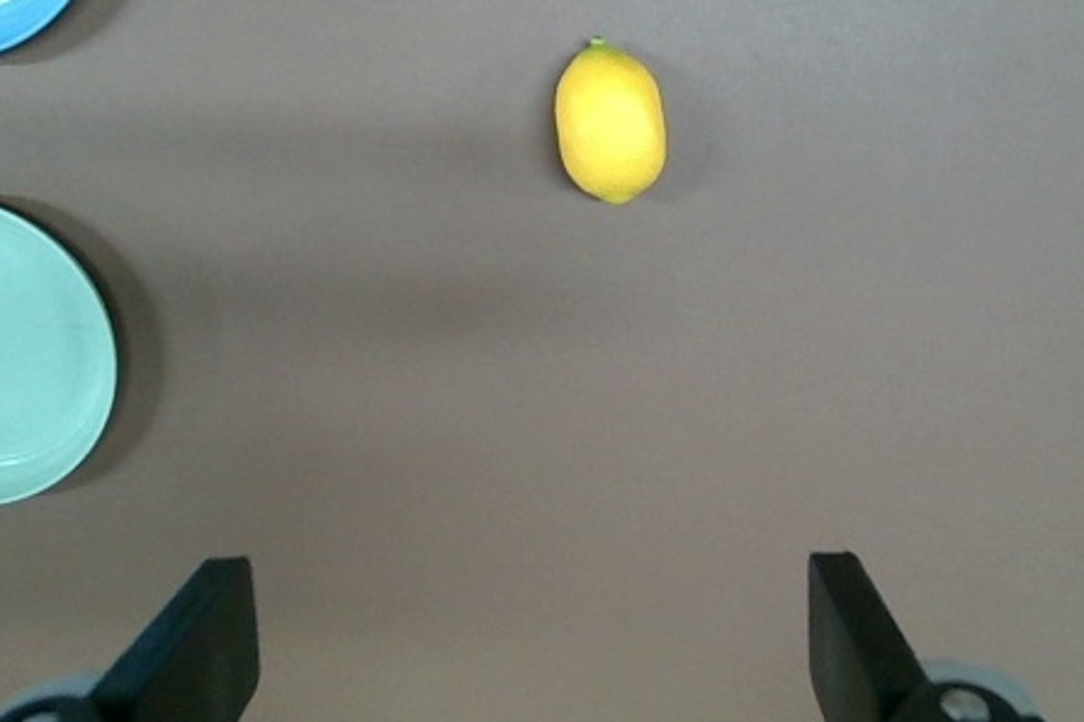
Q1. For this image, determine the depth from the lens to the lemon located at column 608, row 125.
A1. About 20 in from the camera.

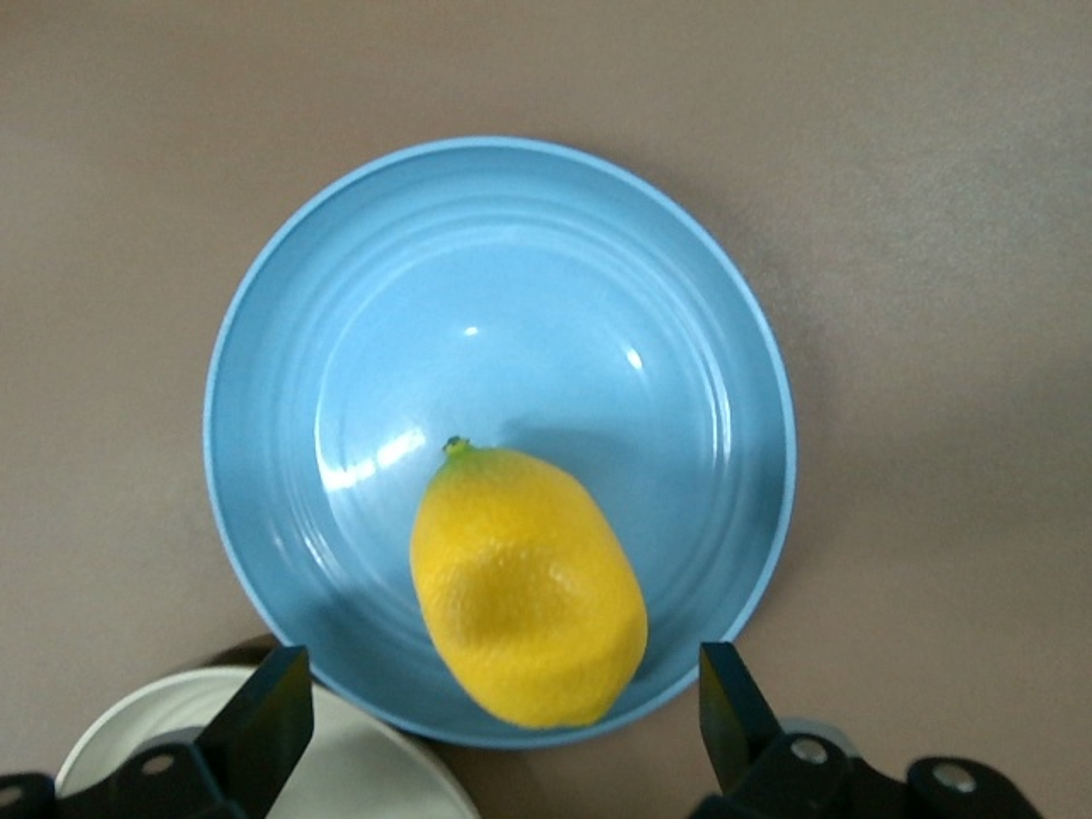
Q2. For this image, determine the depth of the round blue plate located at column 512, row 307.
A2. About 9 in from the camera.

